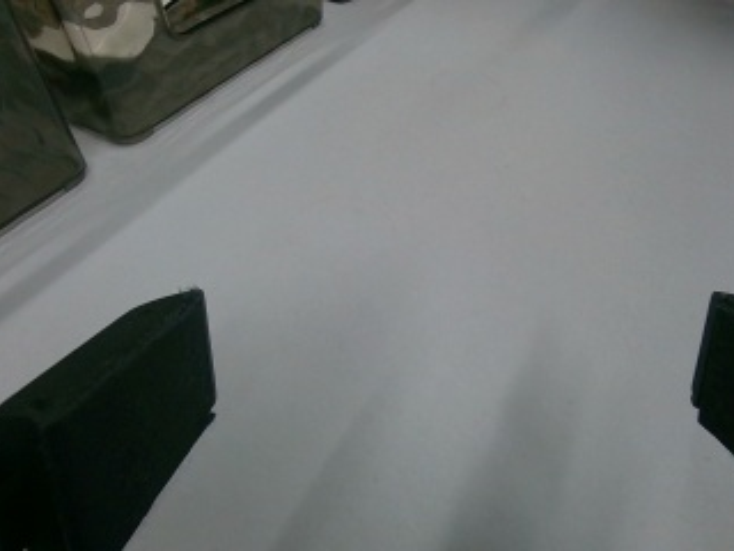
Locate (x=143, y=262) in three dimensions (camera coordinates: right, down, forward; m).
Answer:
(-0.076, -0.004, 0.178)

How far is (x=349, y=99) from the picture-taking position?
9.76 inches

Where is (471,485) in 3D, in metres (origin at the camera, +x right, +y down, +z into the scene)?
(0.028, 0.056, 0.131)

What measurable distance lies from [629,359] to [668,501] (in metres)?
0.044

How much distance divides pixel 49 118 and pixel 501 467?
18.5cm

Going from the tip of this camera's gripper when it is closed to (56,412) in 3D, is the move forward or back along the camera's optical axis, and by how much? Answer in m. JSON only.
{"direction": "back", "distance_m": 0.054}

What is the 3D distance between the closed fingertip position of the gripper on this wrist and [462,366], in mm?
47

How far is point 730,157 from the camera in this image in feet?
0.750

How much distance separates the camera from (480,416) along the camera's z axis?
143mm

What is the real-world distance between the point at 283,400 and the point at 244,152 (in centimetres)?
11.7

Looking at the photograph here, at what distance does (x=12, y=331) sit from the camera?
0.159 m

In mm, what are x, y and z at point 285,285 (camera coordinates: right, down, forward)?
(-27, 4, 173)

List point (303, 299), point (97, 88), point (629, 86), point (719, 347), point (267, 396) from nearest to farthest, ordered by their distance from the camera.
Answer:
point (719, 347)
point (267, 396)
point (303, 299)
point (97, 88)
point (629, 86)

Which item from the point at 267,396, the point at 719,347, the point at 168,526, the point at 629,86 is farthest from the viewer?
the point at 629,86

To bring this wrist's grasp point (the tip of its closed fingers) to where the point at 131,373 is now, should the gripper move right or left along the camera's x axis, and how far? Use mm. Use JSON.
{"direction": "left", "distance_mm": 50}

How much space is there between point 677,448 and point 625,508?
0.027m

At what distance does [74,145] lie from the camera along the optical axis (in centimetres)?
19.4

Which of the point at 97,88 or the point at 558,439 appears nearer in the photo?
the point at 558,439

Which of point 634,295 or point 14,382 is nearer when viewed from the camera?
point 14,382

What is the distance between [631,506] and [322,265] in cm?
12.0

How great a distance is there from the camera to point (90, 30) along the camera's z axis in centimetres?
18.1

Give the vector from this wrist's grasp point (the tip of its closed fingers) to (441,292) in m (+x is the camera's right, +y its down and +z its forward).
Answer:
(0.007, -0.002, 0.060)

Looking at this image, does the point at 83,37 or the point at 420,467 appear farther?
the point at 83,37

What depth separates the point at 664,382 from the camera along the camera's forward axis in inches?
5.94

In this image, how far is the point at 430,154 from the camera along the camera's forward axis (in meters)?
0.222

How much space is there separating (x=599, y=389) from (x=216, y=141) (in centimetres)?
18.2

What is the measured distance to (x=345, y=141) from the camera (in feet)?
0.741
